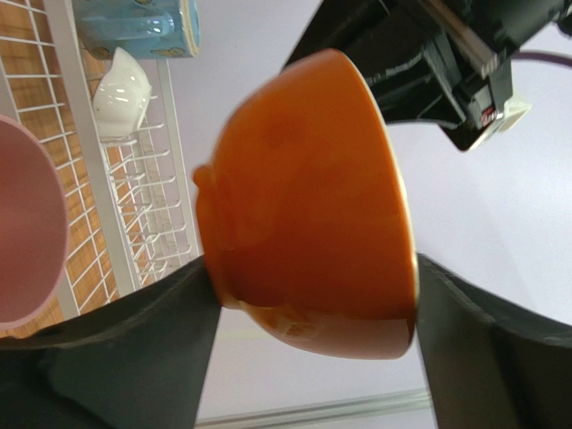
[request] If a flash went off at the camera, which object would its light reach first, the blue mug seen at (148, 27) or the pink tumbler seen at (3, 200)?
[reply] The pink tumbler.
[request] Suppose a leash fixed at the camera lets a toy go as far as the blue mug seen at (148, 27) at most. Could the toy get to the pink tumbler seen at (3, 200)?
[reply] Yes.
